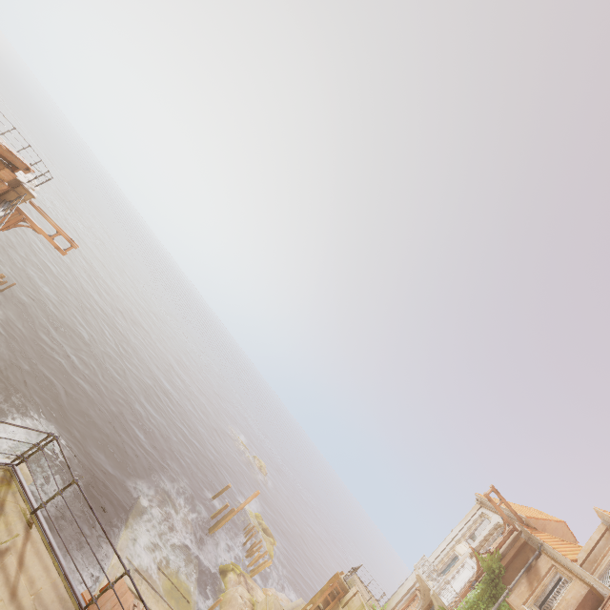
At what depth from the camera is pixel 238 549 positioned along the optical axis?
31969 millimetres

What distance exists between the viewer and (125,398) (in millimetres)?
33156

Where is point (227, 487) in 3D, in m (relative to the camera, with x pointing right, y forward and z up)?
(-8.44, 33.12, -19.82)

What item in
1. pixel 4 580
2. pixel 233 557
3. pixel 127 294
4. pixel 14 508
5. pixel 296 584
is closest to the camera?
pixel 4 580

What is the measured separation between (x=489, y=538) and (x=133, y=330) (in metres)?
55.3

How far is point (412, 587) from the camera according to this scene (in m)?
24.8

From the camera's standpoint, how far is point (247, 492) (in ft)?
161

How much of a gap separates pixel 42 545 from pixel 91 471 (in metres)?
19.0

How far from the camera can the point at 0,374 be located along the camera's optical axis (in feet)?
65.2

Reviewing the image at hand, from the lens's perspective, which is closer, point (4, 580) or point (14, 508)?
point (4, 580)

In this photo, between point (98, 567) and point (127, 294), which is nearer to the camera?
point (98, 567)

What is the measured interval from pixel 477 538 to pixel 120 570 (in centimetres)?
2548

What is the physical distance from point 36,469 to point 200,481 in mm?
22439

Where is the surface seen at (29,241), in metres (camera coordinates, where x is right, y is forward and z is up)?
(-35.03, 38.72, 8.05)

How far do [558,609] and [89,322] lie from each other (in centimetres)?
4905

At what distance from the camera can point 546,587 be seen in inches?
740

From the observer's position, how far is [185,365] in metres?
71.8

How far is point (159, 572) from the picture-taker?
1914 cm

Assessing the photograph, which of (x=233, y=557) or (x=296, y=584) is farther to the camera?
(x=296, y=584)

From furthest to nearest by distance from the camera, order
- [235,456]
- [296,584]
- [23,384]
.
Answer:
1. [235,456]
2. [296,584]
3. [23,384]

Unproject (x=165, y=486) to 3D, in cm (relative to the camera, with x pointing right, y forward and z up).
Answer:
(-1273, 2781, -1656)

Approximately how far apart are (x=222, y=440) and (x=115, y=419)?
3154 cm

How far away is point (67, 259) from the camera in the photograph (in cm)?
4722
